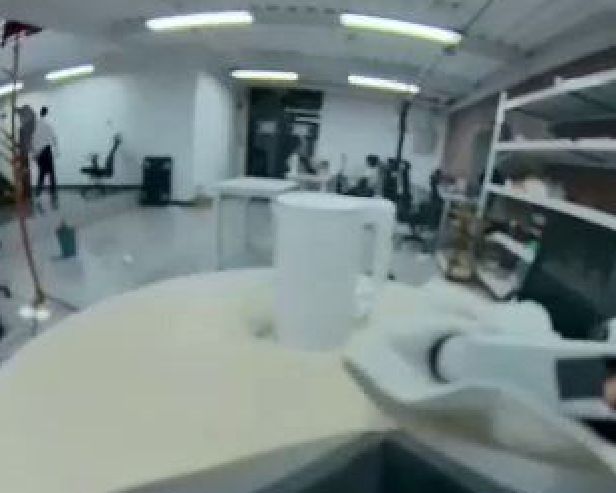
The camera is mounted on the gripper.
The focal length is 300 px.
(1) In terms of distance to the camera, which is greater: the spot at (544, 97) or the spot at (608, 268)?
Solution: The spot at (544, 97).
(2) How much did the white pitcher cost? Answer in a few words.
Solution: I can't tell from the photo.
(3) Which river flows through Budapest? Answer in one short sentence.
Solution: The Danube flows through Budapest.
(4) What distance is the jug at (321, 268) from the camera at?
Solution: Approx. 0.46 m.
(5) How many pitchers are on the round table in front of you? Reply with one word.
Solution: One
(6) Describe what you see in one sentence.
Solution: A white pitcher stands on a round, pale table beside a white cloth, in a bright workspace with office chairs, shelves and people in the background.
